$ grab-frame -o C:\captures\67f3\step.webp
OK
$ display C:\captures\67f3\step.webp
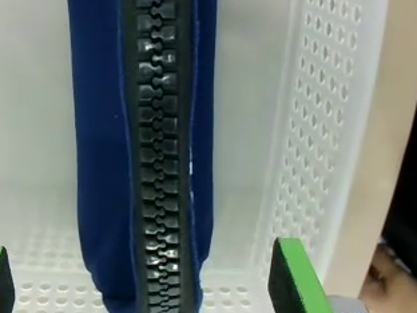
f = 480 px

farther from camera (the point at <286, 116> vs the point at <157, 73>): The point at <286, 116>.
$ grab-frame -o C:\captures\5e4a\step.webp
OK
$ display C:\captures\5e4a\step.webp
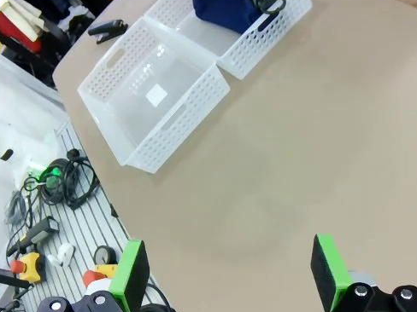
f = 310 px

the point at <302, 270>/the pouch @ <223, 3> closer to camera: The point at <302, 270>.
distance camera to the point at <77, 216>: 80 centimetres.
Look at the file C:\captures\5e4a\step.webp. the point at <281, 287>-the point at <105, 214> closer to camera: The point at <281, 287>.
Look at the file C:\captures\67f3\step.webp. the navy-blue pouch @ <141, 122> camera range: 17 centimetres.
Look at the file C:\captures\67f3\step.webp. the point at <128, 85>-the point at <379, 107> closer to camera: The point at <128, 85>.
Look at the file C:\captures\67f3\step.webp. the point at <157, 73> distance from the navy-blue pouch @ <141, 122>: 2 centimetres.
